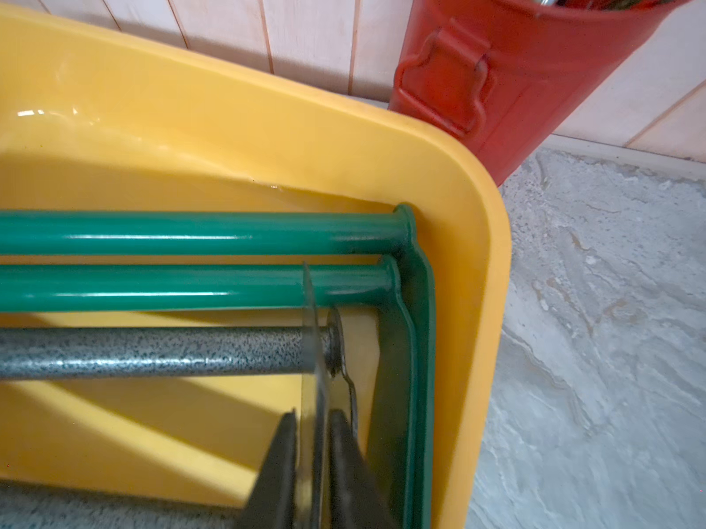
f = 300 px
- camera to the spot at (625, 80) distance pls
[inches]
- That's 7.8in.
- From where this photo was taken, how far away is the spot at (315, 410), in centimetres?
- The camera is 7.8cm from the spot at (315, 410).
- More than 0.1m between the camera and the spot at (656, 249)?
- Yes
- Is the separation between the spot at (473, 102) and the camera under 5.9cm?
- No
